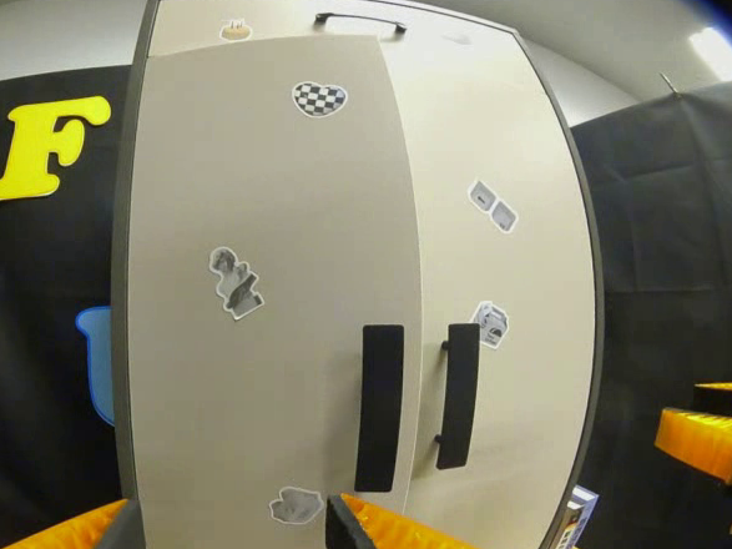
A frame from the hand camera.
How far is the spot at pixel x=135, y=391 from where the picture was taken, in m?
0.284 metres

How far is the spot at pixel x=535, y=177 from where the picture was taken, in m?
0.435 metres

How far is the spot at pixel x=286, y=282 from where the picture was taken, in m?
0.310 metres

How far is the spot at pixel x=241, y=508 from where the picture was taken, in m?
0.281 metres

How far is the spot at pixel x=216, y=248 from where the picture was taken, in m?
0.314 metres

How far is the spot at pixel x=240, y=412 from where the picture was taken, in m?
0.295 metres

